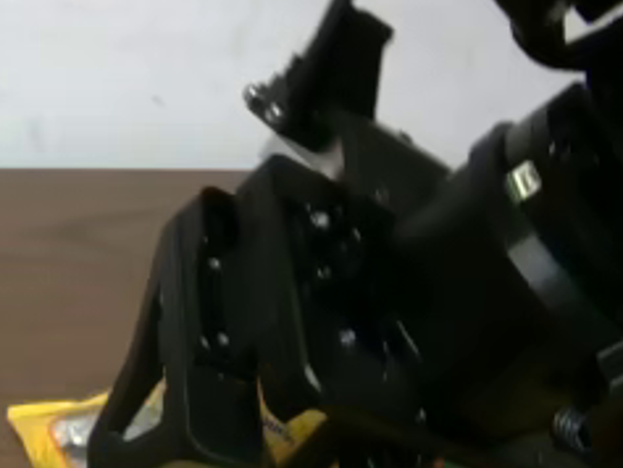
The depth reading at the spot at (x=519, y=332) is 0.170 m.
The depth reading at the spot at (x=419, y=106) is 0.631 m.
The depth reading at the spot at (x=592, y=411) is 0.178 m.
